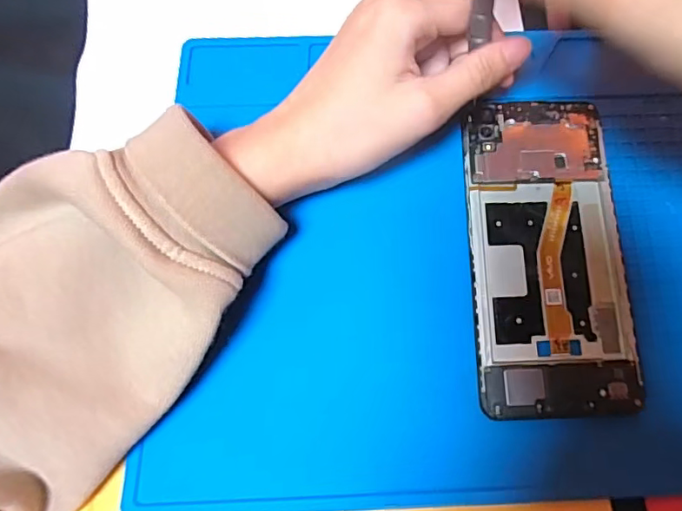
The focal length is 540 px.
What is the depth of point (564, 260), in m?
0.251
